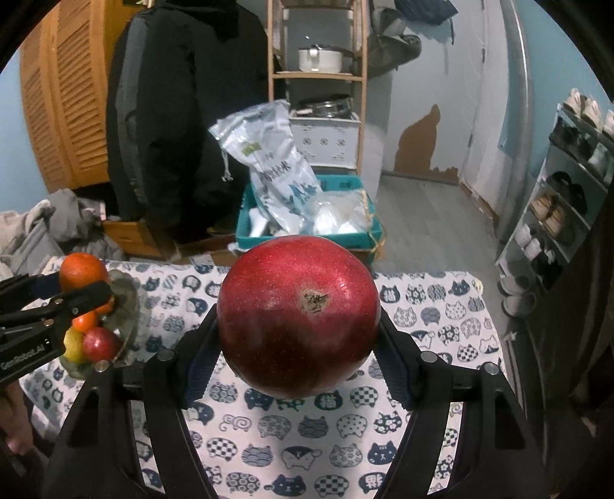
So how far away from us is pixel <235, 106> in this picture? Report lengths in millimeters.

545 mm.

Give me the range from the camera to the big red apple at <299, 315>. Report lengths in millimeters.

71 mm.

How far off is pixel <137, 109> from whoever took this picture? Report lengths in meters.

0.435 m.

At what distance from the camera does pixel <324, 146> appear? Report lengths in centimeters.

69.6 cm.

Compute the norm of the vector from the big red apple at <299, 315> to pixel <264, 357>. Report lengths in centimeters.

1.9 cm.

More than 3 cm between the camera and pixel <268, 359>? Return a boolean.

True

